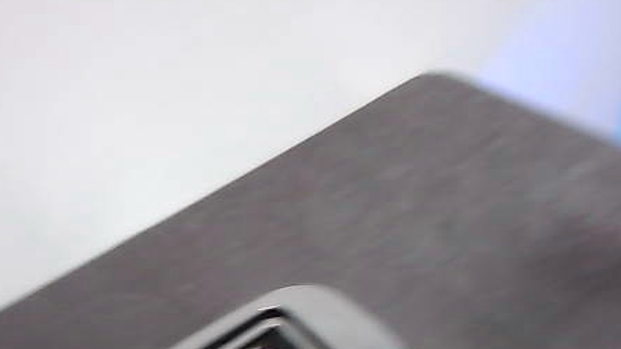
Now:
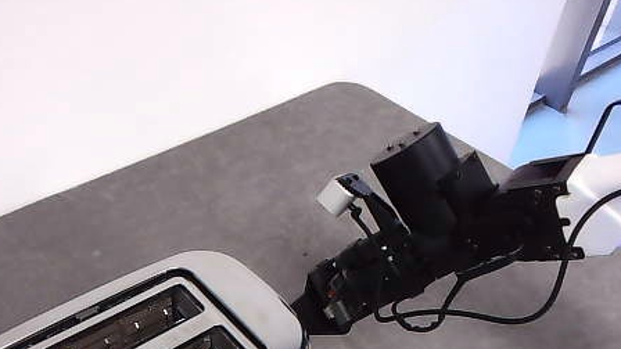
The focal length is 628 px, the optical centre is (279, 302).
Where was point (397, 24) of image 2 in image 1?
[482, 3]
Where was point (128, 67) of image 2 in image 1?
[204, 93]
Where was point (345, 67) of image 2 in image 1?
[432, 55]
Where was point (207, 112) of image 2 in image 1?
[288, 127]
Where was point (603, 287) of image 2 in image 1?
out of view
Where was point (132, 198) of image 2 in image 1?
[219, 225]
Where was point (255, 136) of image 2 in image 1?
[340, 145]
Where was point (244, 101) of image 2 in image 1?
[325, 110]
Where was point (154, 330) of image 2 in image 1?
out of view
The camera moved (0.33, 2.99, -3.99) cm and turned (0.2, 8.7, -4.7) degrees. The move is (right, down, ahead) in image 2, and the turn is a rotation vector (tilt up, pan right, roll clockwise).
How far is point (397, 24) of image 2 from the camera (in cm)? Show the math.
Same point in image 1: (482, 3)
Lens distortion: small
Corrected for the turn = (482, 3) rotated by (-0.2, -8.7, 4.7) degrees = (403, 30)
Disparity in x = 403 - 397 = 6 px, too small to triangulate
Depth ~ 116.3 cm
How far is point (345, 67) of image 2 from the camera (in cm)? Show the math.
Same point in image 1: (432, 55)
Lens distortion: small
Corrected for the turn = (432, 55) rotated by (-0.2, -8.7, 4.7) degrees = (353, 73)
Disparity in x = 353 - 345 = 8 px, too small to triangulate
Depth ~ 112.4 cm
